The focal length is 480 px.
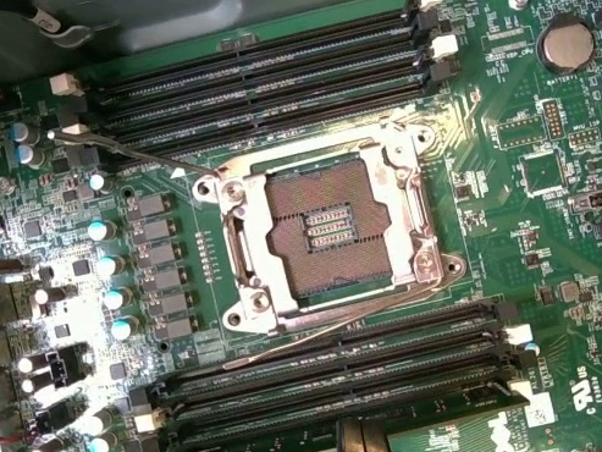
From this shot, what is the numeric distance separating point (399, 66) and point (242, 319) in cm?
12.4

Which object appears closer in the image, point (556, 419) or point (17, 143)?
point (556, 419)

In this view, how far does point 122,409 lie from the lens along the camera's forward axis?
20.5 cm

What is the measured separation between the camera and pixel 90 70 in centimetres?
21.2

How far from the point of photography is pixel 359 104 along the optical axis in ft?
0.664

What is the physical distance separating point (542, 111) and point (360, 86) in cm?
7.8

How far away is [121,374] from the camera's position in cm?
20.5

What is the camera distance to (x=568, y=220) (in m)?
0.197

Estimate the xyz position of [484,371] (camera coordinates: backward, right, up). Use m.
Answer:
(-0.192, 0.076, -0.060)

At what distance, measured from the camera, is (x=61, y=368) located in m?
0.199

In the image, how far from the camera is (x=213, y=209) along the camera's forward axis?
20.7cm

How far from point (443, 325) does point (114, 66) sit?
17.8 centimetres

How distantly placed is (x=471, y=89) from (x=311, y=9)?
0.076m

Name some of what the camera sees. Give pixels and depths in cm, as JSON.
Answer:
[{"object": "silver processor socket", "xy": [332, 226], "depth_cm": 20.1}]

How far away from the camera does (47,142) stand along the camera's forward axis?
0.213 meters

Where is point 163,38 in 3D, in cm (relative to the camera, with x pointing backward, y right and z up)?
(-21.0, -5.8, 7.9)
